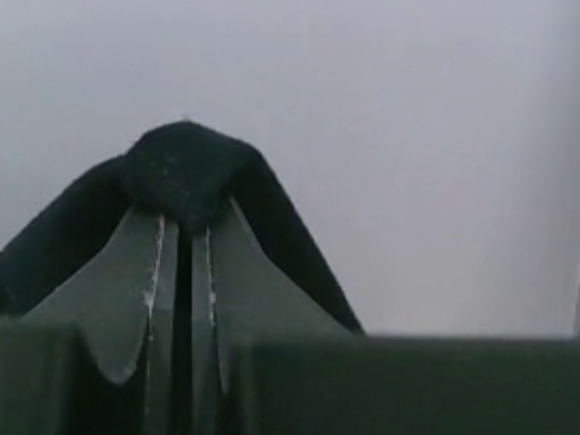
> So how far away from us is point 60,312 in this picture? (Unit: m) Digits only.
0.089
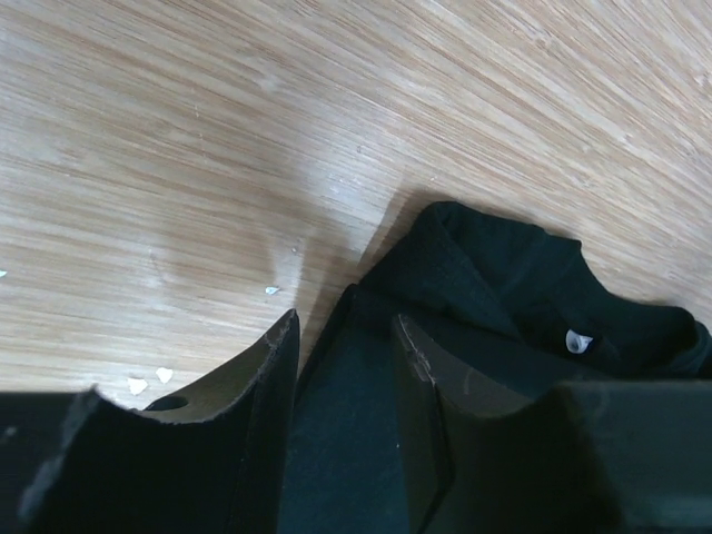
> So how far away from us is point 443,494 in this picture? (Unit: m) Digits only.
0.071
